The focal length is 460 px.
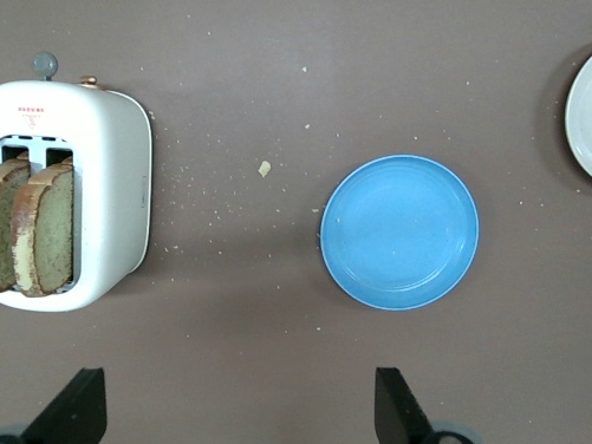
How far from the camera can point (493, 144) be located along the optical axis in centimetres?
58.7

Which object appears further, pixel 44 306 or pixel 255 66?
pixel 255 66

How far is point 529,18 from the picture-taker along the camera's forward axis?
559 mm

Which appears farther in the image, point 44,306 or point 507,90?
point 507,90

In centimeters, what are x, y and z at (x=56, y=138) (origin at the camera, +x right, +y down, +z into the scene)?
(-22.2, -7.7, 40.8)

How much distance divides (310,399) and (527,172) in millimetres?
415

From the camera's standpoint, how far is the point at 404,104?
0.57 meters

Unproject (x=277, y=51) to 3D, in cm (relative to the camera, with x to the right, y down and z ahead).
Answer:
(-2.3, -20.9, 55.1)

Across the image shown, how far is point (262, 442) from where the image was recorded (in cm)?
64.8

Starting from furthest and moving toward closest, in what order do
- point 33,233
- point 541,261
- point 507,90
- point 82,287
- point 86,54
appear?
point 541,261
point 507,90
point 86,54
point 82,287
point 33,233

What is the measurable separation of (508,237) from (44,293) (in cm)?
54.3

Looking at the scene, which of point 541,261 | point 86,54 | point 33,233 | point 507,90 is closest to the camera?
point 33,233

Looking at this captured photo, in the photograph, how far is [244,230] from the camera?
0.59 m

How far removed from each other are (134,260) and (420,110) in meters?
0.40

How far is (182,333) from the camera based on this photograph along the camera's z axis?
613 mm

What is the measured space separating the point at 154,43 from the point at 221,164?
16.9 cm

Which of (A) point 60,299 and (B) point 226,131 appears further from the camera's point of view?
(B) point 226,131

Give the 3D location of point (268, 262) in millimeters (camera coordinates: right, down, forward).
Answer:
(-36, 53, 601)

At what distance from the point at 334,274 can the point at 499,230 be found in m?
0.22

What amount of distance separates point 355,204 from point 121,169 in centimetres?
28.7

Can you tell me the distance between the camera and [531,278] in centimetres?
62.2

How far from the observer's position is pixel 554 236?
24.12 inches

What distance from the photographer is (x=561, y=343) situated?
0.64 metres
